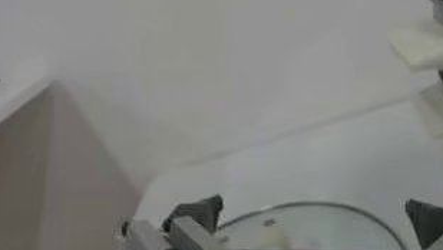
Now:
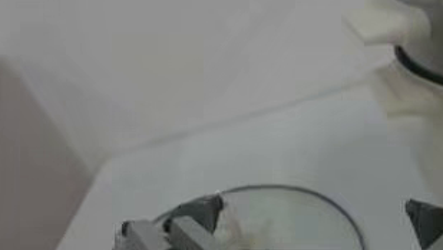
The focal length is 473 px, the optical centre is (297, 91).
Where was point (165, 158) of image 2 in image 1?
[211, 175]
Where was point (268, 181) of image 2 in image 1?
[313, 199]
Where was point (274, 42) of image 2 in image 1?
[314, 61]
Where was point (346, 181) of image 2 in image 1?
[390, 199]
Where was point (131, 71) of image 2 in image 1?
[177, 91]
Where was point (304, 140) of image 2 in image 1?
[346, 157]
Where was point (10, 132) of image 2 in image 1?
[65, 151]
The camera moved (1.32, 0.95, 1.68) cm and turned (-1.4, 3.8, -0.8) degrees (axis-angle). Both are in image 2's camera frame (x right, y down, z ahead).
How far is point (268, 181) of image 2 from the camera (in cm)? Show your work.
In image 1: (313, 199)
Lens distortion: small
Corrected for the turn = (313, 199) rotated by (1.4, -3.8, 0.8) degrees = (280, 187)
Parallax in x = 280 - 268 = 12 px
Pixels from centre = 280 - 297 = -17 px
Depth = (focal length * move right - pixels from centre * move ahead) / parallax = (473 * 1.32 - (-17) * 1.68) / 12 = (624.36 - (-28.56)) / 12 = 652.92 / 12 = 54.4 cm
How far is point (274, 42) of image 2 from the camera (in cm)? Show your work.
In image 1: (314, 61)
Lens distortion: small
Corrected for the turn = (314, 61) rotated by (1.4, -3.8, 0.8) degrees = (283, 49)
Parallax in x = 283 - 274 = 9 px, too small to triangulate
Estimated depth ≈ 67.7 cm
